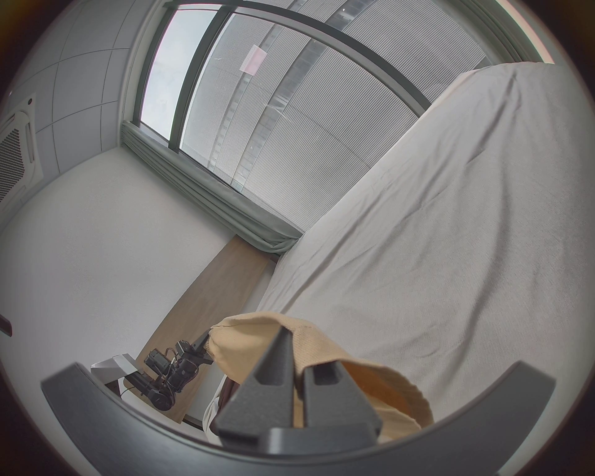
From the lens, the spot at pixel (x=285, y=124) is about 1002 mm away.
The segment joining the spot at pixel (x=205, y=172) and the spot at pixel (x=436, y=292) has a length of 1630 mm.
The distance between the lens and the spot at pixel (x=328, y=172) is 1120 mm.
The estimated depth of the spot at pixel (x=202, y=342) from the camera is 329 mm.
